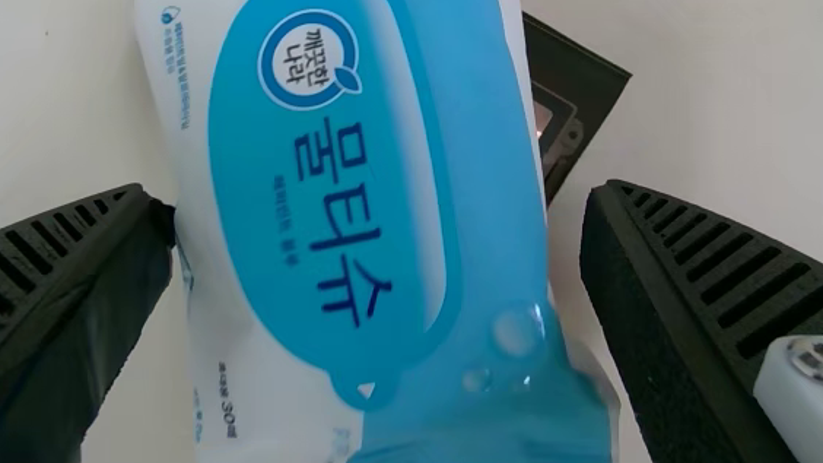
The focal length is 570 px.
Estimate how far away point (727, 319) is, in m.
0.077
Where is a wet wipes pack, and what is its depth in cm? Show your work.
Pixel: (334, 47)
Edges: (178, 238), (539, 162)
Size in pixels = sqrt((539 - 178)^2 + (238 - 162)^2) = 369 px
True size ≈ 7.3 cm
Distance = focal length * true size / size in pixels = 570 * 7.3 / 369 = 11.3 cm
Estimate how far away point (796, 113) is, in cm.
14.0
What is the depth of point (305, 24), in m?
0.107
